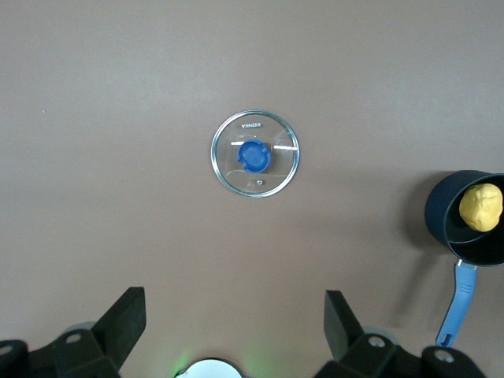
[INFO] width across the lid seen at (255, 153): 173 mm.
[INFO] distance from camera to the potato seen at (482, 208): 551 mm.
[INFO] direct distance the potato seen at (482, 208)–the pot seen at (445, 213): 84 mm.
